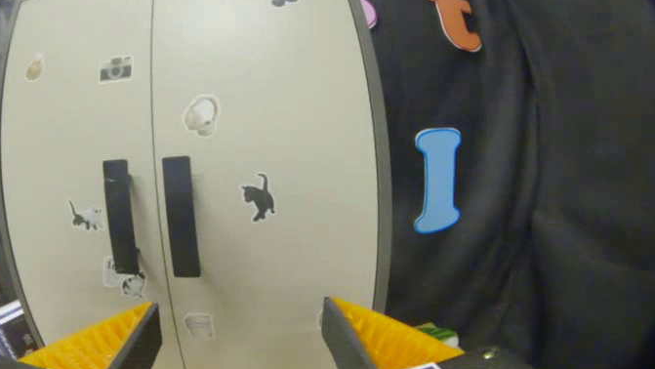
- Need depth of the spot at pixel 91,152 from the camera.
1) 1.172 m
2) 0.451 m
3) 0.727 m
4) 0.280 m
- 4) 0.280 m
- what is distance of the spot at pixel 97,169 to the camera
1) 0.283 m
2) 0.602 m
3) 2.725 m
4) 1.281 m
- 1) 0.283 m
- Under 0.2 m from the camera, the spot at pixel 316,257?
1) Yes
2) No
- 2) No
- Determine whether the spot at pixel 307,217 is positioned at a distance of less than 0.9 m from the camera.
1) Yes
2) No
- 1) Yes
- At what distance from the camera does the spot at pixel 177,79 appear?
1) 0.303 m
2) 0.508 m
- 1) 0.303 m
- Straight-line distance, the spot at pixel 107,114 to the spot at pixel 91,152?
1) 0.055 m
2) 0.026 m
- 1) 0.055 m
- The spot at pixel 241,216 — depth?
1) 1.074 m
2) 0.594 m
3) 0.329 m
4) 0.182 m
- 3) 0.329 m
